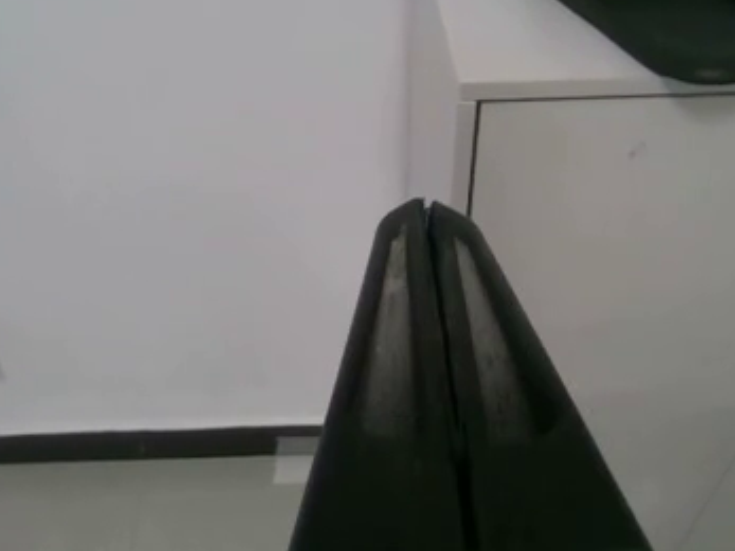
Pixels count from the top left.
Report the point-to-point distance between pixel column 280, row 66 and pixel column 693, row 265. I need it in millimeters. Roughly is fine. Number only. 338
distance from camera to pixel column 3, row 13? I need it in millimeters. Roughly is fine. Number only. 503
Tell me: pixel column 335, row 280 or pixel column 221, row 480, which is nearer the camera? pixel column 335, row 280
How long would a straight line from pixel column 3, row 13 to pixel column 130, row 301 be? I need it in millimeters. Roughly is fine. Number only. 302
Can you tell how far pixel column 138, row 490 is from the camera? I need it in millimeters. Roughly is fine. Number only. 865
Work out how far pixel column 221, row 480 is from pixel column 138, row 490. I need it in millimeters. Roughly is fine. Number only. 102
depth from camera for pixel column 130, row 301
I need it in millimeters. Roughly is fine. Number only. 709
